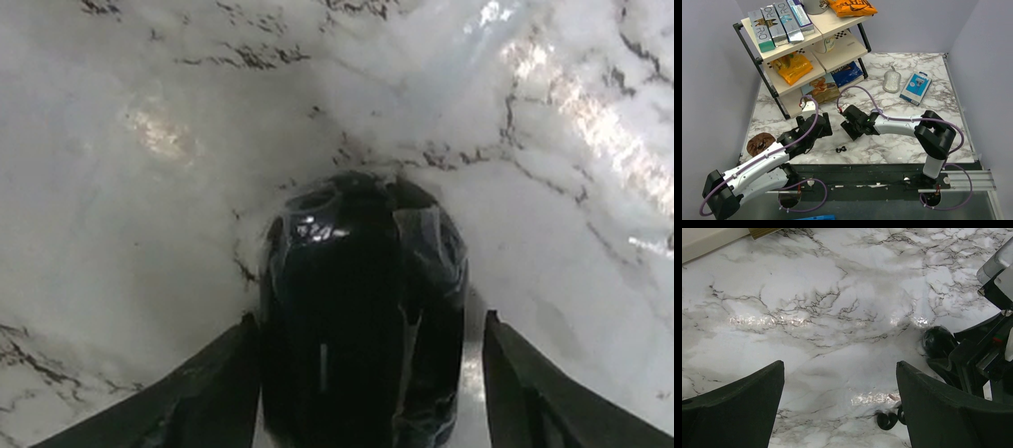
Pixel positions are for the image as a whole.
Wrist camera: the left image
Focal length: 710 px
jaw tip to the case @ column 362, row 396 distance: 2.1 cm.
